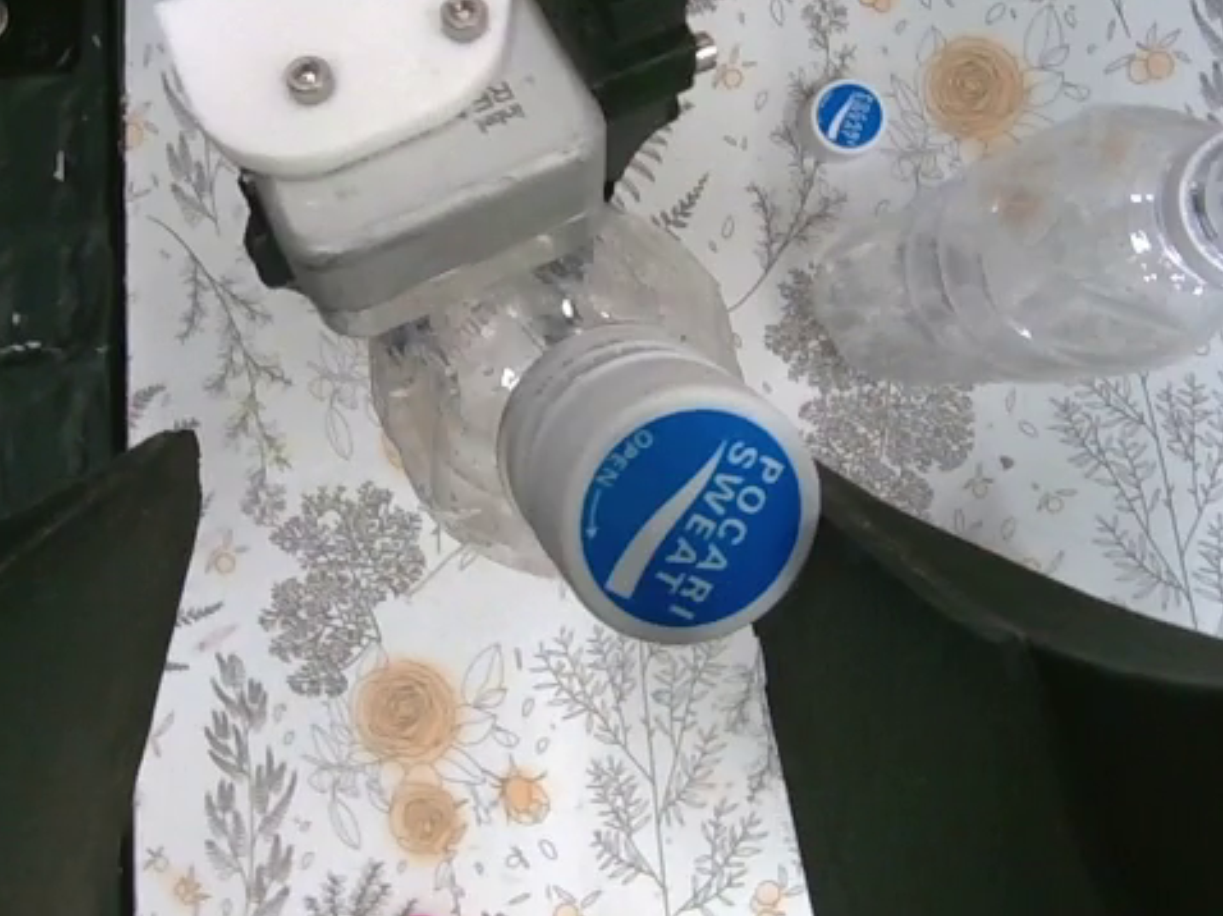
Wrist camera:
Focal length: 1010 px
In real life, the cap at (661, 482) is about 3.8 centimeters long.
From the viewpoint of this photo, the cap at (661, 482) is 10.4 centimeters away.
A grasp on the cap at (661, 482) requires a jaw opening of about 2.7 centimeters.
